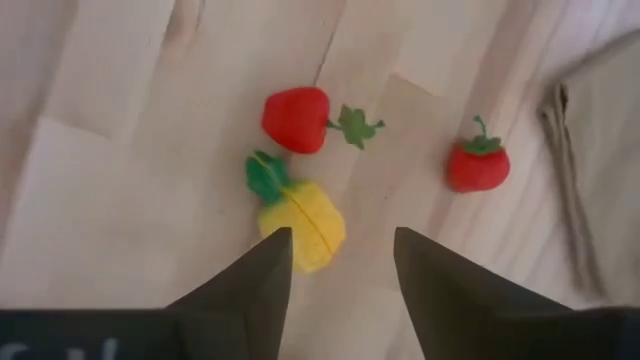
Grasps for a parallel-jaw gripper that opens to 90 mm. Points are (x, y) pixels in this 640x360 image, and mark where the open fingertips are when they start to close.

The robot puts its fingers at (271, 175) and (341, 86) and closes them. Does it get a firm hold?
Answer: No

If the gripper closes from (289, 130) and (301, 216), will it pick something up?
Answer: No

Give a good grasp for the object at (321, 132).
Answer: [[308, 69], [319, 162]]

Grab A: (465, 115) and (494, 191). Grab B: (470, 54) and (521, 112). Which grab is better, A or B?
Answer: A

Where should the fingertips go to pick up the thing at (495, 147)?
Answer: [[454, 204], [480, 120]]

